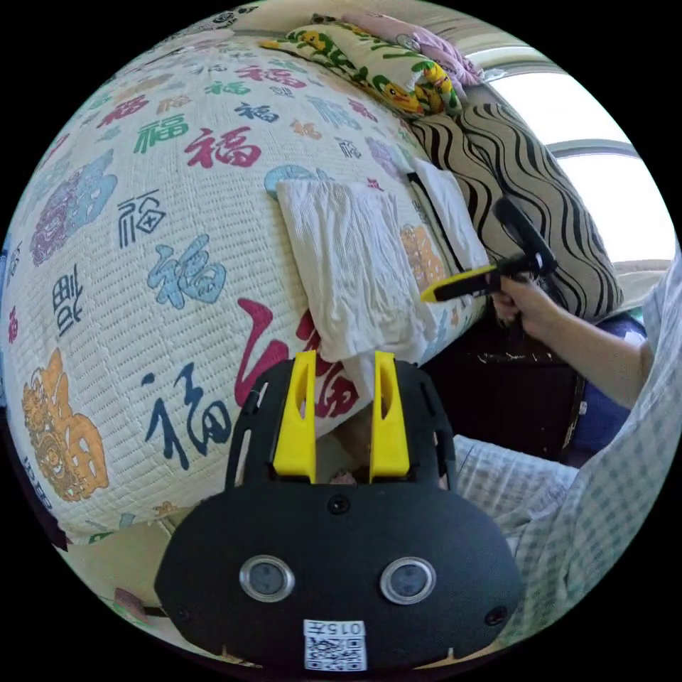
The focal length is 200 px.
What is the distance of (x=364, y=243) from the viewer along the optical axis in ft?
0.78

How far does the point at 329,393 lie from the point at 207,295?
0.16m

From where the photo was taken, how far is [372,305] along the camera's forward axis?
23.5 centimetres

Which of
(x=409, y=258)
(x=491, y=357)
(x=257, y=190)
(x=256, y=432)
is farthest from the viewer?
(x=491, y=357)

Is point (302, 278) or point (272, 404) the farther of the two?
point (302, 278)

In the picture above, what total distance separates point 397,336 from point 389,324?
0.068 feet

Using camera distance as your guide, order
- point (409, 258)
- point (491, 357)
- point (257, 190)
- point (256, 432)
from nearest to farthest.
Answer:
point (256, 432)
point (257, 190)
point (409, 258)
point (491, 357)

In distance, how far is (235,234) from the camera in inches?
6.19

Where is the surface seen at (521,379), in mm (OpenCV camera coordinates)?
(432, 80, 369)

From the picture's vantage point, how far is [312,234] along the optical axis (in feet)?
0.64

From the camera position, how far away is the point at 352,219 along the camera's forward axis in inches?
8.87

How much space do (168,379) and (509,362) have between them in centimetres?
62.8

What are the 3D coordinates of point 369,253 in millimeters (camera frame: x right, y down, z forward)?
(31, -121, 240)

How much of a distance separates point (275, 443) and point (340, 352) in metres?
0.14

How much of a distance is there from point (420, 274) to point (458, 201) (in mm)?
317

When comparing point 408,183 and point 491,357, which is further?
point 491,357

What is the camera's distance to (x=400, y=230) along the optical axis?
0.30 m

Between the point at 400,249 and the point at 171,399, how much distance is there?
340 millimetres

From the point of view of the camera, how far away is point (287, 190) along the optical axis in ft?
0.57

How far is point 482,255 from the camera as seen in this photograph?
15.77 inches

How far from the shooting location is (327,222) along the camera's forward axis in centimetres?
20.5

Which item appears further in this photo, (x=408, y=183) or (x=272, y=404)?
(x=408, y=183)

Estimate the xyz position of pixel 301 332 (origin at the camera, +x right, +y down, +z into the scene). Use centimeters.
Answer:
(-4.4, -1.5, 19.8)
